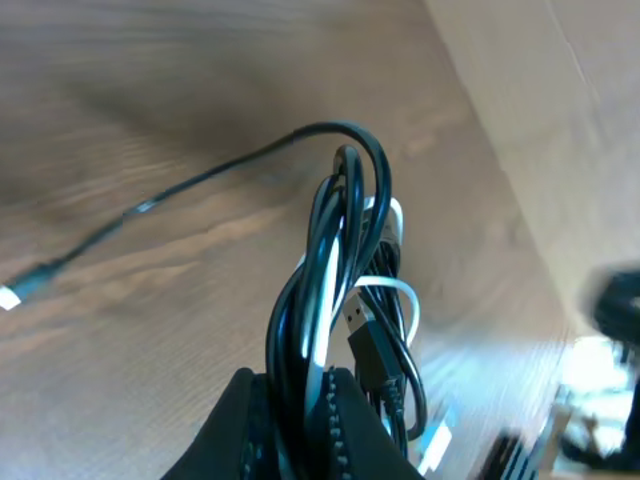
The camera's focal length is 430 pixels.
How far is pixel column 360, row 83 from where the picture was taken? It's 0.577 metres away.
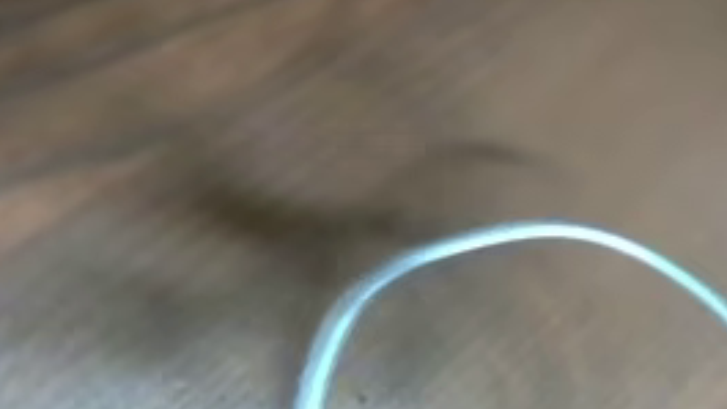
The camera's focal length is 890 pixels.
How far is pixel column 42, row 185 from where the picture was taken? It's 0.208 metres away.
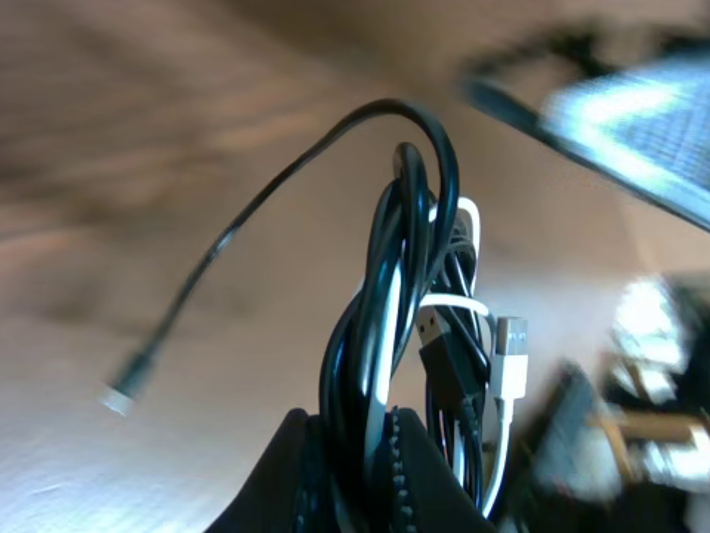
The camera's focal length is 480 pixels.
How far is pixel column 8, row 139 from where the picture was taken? It's 0.243 metres away.
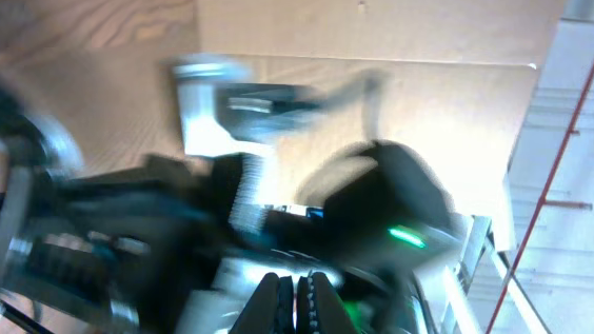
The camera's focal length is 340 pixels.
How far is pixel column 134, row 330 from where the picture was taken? It's 0.144 metres away.
